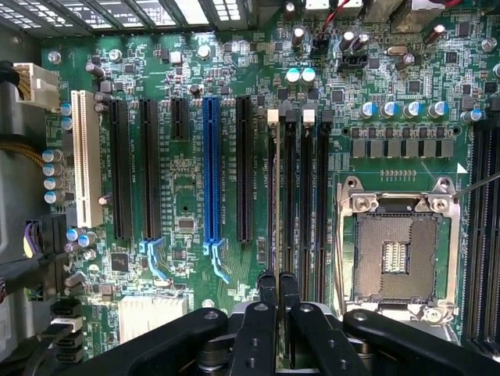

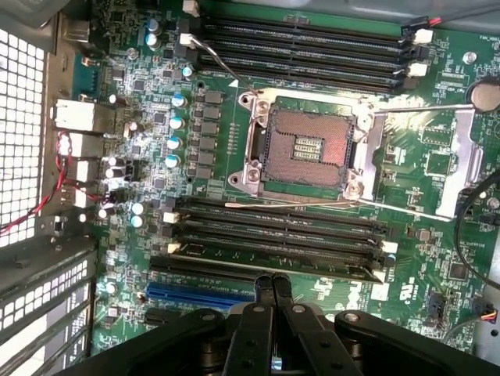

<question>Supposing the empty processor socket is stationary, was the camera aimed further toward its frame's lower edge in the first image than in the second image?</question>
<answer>no</answer>
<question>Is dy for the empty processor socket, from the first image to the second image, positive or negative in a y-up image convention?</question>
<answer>positive</answer>
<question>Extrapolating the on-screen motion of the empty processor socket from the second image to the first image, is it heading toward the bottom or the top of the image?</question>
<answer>the bottom</answer>
